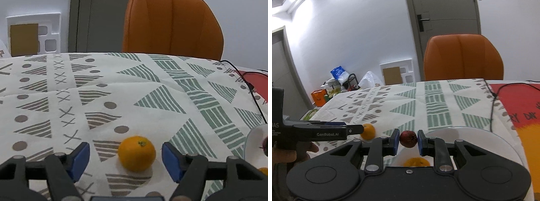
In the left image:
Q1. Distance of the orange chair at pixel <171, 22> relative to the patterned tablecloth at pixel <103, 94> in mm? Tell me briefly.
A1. Close to 535 millimeters.

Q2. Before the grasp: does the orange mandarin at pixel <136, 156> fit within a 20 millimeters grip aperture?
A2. no

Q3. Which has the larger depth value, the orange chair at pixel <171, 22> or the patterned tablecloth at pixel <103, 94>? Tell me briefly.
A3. I think the orange chair.

